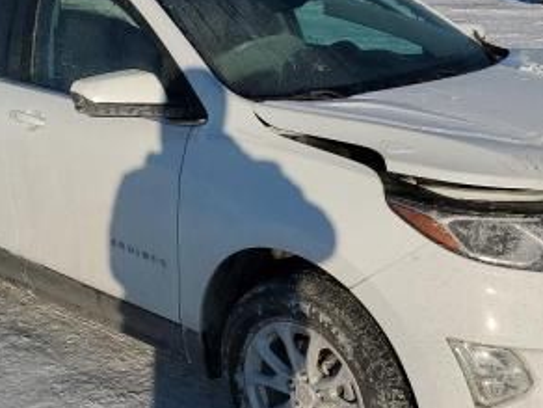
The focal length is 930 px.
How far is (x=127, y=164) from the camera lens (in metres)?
3.42

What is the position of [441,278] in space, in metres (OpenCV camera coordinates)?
(0.48, 0.21, 2.60)

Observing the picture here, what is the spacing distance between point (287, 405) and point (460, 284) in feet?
2.72

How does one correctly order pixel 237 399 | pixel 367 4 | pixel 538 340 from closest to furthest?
pixel 538 340
pixel 237 399
pixel 367 4

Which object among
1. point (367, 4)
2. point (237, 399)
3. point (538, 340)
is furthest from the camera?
point (367, 4)

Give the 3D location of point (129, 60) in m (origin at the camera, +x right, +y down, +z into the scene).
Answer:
(-0.54, -0.55, 3.59)

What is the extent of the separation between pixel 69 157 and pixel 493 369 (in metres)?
1.87

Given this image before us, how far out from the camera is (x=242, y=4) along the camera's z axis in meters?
3.74

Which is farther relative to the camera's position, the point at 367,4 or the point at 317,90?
the point at 367,4

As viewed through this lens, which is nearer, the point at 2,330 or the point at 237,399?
the point at 237,399

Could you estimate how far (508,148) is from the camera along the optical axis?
280 cm

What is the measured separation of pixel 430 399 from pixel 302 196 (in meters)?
0.72

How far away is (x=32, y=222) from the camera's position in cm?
394

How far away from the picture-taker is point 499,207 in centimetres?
266

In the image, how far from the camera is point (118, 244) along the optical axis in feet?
11.6

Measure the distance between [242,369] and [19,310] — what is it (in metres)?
1.98

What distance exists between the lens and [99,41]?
3753 mm

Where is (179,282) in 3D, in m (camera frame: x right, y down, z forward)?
(-0.33, 0.28, 3.34)

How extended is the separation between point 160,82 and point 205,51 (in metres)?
0.21

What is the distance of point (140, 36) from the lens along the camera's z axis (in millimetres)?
3570

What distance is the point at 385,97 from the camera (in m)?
3.29

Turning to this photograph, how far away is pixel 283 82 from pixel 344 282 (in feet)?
3.03

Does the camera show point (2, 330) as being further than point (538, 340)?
Yes
